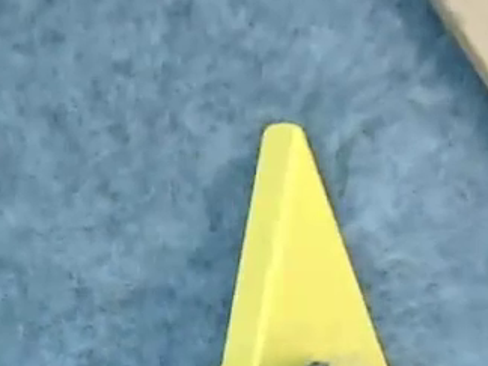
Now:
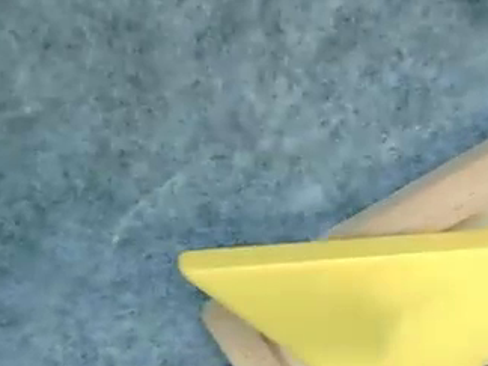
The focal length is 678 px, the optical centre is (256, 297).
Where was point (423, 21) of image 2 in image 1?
out of view
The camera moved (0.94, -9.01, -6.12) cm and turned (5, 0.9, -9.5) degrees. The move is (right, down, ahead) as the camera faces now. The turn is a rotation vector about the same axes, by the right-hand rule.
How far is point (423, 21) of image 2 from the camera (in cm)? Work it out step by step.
In image 1: out of view, so can't triangulate
Depth by eye: about 13.2 cm
